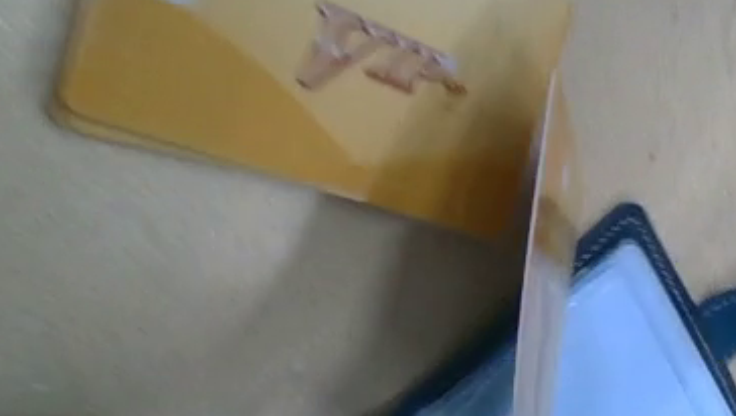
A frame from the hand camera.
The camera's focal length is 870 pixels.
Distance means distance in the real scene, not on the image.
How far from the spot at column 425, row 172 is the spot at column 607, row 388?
65 millimeters
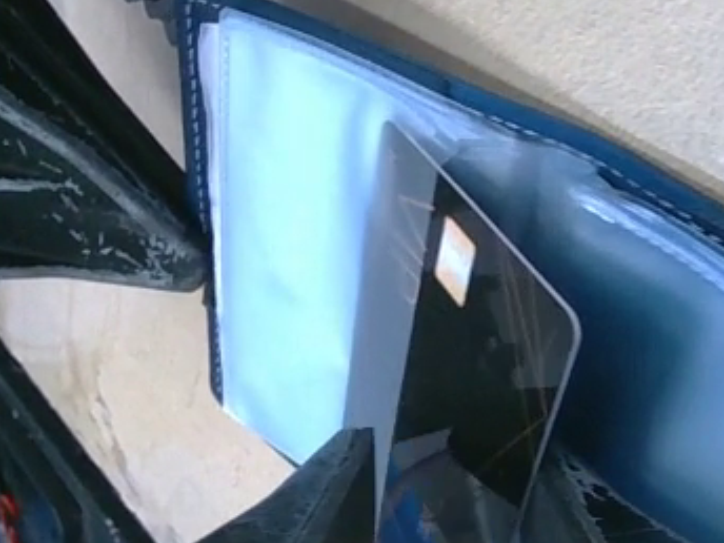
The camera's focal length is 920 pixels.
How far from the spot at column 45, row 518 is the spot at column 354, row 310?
288 millimeters
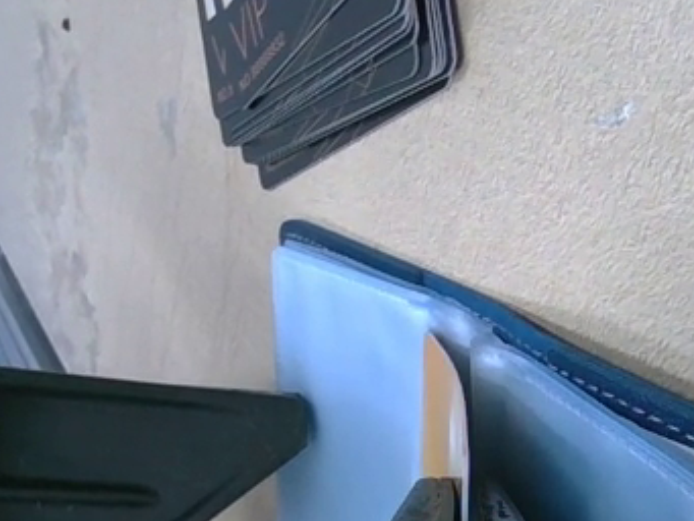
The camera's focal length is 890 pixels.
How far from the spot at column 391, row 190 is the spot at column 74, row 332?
307 millimeters
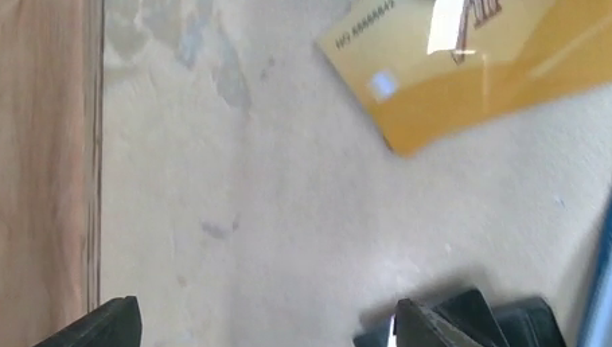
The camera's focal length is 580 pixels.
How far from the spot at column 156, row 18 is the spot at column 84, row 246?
102 millimeters
